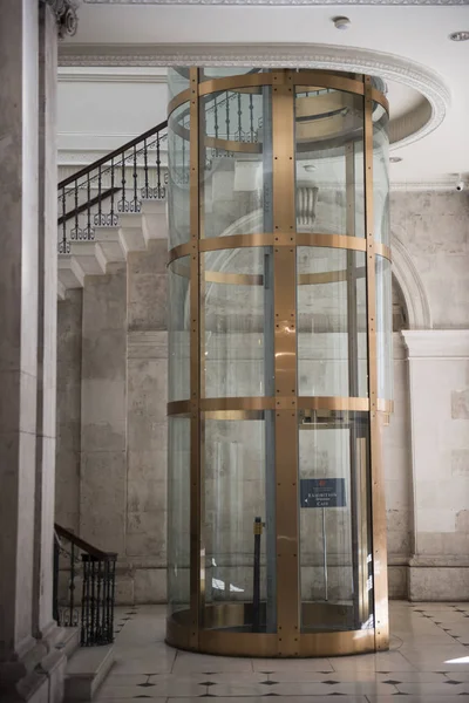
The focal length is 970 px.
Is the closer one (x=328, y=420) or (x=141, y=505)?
(x=328, y=420)

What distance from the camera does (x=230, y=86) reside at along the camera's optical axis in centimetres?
986

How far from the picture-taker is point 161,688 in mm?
7879

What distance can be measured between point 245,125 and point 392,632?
5674 millimetres

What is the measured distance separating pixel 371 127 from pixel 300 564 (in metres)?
4.50

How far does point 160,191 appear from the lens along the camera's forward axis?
12625mm

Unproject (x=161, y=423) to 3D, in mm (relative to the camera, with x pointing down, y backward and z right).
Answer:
(1018, -13648, -1034)

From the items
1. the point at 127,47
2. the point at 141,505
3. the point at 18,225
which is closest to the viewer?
the point at 18,225

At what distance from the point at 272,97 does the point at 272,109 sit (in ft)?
0.39

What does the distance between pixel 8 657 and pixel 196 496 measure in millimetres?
3956

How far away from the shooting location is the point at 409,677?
8.25 meters

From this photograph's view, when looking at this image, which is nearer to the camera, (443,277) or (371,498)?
(371,498)

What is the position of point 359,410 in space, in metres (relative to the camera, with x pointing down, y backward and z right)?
(0.58, -9.55, 1.23)

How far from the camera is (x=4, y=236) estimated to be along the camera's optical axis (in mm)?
5961

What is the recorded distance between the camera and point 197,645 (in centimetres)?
933

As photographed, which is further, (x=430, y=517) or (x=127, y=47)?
(x=430, y=517)

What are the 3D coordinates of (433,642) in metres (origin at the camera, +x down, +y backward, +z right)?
(3.00, -9.95, 2.05)

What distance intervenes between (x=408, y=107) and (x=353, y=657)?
20.4ft

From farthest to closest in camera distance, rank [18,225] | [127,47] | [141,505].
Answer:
[141,505] > [127,47] > [18,225]

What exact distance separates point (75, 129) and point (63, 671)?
32.0 ft

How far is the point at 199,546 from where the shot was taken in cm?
941

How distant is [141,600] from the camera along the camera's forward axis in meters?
13.2

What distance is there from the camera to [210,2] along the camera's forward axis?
782 cm
